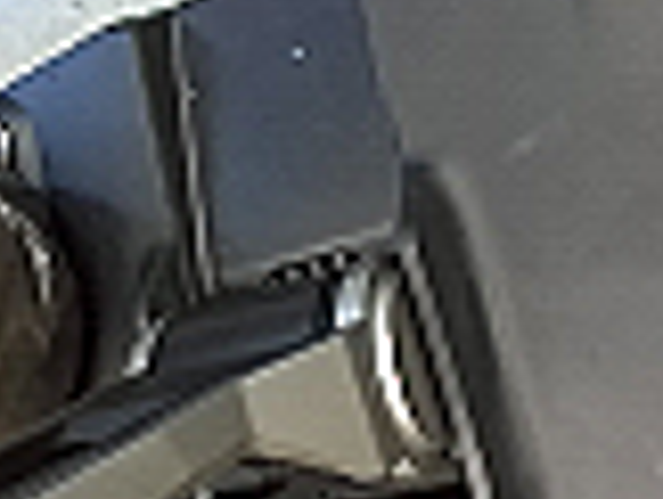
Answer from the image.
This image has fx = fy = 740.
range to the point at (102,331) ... 0.587 m
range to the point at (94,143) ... 0.593 m
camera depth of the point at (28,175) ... 0.621 m
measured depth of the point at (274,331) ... 0.389 m
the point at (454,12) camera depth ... 0.437 m
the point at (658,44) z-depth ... 0.392 m
